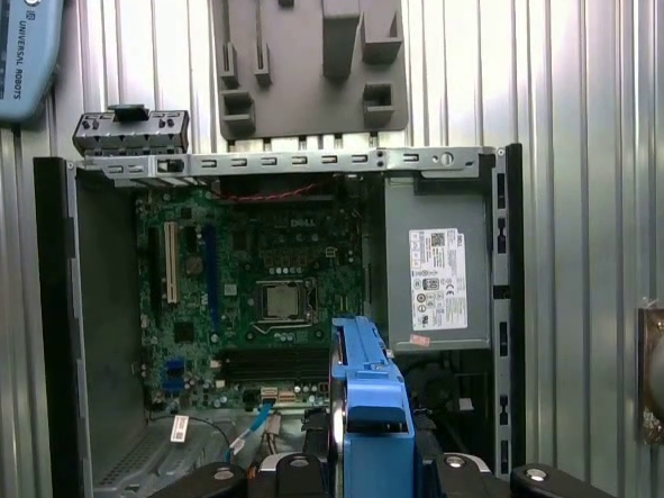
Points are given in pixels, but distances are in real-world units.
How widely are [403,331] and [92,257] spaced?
0.844 feet

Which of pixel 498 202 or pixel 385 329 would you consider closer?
pixel 498 202

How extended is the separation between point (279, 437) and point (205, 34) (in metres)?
0.456

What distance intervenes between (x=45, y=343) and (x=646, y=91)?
64.6cm

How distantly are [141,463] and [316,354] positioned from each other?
0.638 feet

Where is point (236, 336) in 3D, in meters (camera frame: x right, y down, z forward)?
(-0.104, 0.095, 0.482)

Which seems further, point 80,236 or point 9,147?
point 9,147

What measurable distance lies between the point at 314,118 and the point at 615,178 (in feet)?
1.145

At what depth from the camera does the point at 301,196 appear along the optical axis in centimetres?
33.9

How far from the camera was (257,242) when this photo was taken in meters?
0.481

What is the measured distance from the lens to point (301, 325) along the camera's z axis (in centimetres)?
47.9

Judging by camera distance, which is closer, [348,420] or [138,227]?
[348,420]

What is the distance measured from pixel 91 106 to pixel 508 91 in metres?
0.468

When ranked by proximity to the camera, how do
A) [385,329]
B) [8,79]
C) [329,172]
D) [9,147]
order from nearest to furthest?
[329,172] < [385,329] < [8,79] < [9,147]

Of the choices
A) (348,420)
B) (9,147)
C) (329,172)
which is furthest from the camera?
(9,147)

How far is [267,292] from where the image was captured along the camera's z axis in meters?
0.478

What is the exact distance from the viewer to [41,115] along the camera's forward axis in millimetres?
496

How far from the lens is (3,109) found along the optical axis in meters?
0.462

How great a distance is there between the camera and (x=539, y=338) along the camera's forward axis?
502 mm

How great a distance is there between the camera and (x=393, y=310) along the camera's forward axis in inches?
13.48

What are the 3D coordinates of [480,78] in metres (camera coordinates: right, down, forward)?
(0.167, -0.192, 0.500)

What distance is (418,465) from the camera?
127mm

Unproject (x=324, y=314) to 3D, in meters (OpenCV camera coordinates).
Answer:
(-0.009, 0.071, 0.483)
